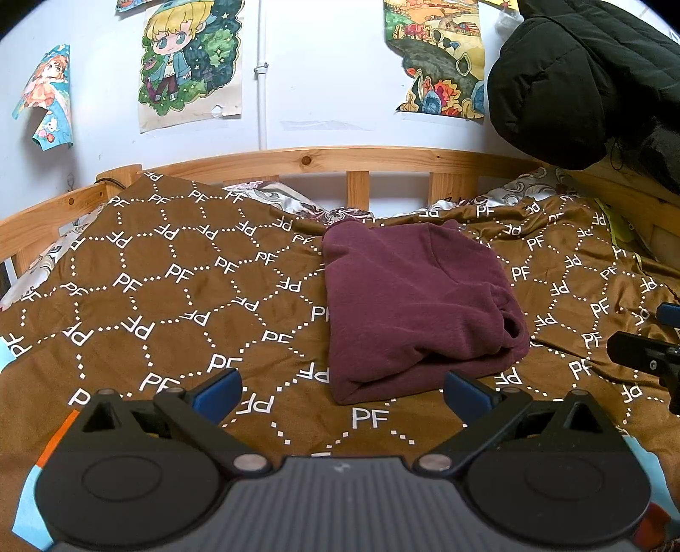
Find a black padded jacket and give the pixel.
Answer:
(587, 77)

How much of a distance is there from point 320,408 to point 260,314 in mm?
162

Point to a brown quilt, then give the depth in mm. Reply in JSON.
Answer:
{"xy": [170, 297], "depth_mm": 339}

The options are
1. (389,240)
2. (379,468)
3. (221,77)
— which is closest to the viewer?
(379,468)

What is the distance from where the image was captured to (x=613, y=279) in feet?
1.117

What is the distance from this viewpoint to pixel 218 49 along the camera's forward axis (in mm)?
507

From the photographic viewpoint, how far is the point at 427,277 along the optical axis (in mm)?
361

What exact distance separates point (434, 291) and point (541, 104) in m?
0.379

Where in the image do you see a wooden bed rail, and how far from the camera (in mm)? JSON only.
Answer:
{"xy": [306, 160], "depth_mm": 604}

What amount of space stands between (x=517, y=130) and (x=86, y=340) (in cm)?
66.3

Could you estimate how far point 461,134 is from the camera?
0.671 m

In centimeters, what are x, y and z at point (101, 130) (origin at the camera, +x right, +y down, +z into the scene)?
(-60.0, -40.9, 52.9)

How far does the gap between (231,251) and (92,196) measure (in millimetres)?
378

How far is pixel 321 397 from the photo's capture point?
274 mm

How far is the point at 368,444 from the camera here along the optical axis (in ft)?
0.769

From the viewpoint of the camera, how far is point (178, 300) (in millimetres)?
343

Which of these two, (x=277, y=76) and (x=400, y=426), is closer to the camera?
(x=400, y=426)

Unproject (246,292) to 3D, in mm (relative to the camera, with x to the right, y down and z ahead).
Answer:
(-130, -3, 410)

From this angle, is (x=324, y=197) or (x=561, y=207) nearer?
(x=561, y=207)

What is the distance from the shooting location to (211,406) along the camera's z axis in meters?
0.107
